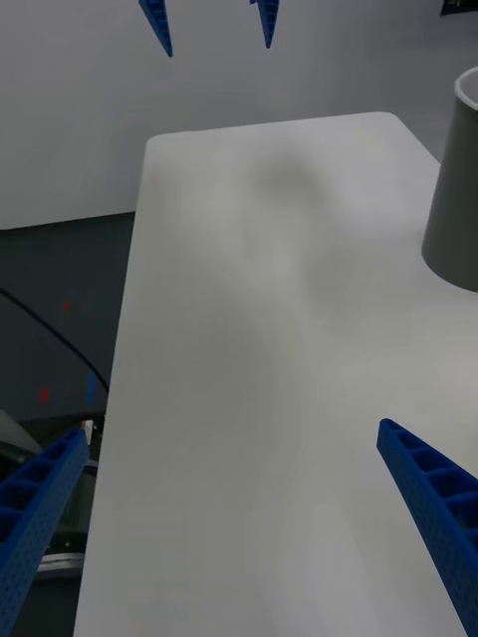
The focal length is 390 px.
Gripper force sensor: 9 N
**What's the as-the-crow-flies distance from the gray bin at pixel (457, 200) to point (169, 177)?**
54 cm

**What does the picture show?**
A white tabletop with a gray round container at its right side, seen between blue gripper fingers.

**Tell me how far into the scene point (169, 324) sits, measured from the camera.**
53 cm

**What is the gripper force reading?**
9 N

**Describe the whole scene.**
A mostly bare white table with rounded corners stands in front of a pale wall, with a gray round container on the right. Blue ribbed gripper fingers show at the lower edges, and two blue tips show at the top. To the left of the table is a dark floor with a black cable and small red and blue marks.

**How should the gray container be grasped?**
Gently, by its sides or rim.

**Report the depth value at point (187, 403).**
45 cm

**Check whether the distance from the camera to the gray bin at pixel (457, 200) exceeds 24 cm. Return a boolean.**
true

